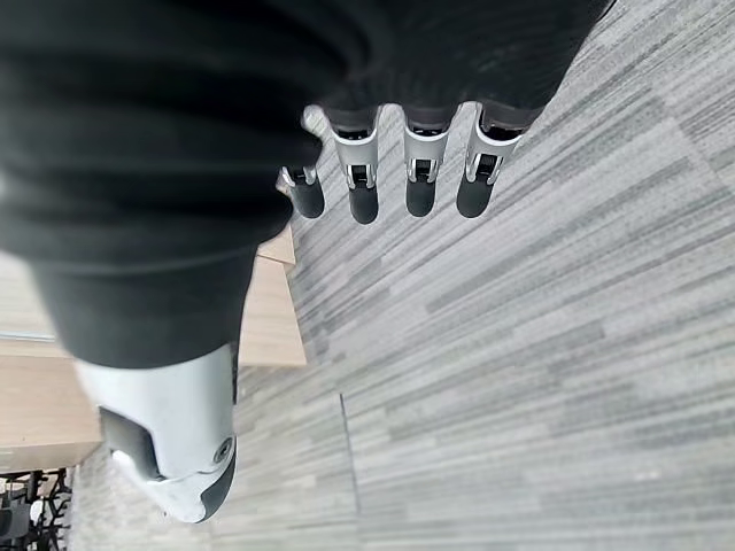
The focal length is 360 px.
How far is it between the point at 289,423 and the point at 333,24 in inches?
48.35

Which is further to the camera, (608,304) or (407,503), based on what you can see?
(407,503)

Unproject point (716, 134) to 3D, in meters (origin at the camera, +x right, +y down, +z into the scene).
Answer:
(0.502, -0.218, 0.498)

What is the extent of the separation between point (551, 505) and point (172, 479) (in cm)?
69.1

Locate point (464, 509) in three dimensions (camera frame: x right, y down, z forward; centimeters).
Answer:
(21.0, 40.6, 68.6)

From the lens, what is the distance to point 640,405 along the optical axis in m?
0.52

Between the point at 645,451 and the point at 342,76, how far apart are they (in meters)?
0.65

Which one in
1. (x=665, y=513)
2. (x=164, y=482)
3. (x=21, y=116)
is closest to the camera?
(x=21, y=116)

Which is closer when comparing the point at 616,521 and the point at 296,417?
the point at 616,521

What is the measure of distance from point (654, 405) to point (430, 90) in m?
0.62

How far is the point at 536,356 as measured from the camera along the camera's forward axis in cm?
63.5

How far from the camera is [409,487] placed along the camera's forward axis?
2.583 feet

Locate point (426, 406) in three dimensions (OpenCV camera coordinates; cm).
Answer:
(16.1, 24.7, 78.7)

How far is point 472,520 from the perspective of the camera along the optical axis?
26.47 inches

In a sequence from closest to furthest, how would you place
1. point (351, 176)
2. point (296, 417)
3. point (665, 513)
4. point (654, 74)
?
point (351, 176)
point (665, 513)
point (654, 74)
point (296, 417)

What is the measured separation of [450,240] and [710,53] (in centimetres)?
47.9

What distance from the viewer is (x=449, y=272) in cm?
79.8

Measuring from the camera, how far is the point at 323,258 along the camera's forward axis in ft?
3.90

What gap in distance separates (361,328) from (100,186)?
3.127ft

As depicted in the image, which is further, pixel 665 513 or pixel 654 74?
pixel 654 74

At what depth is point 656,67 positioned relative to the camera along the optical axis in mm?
567

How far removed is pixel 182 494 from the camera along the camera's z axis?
7.1 cm

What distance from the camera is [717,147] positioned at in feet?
1.63
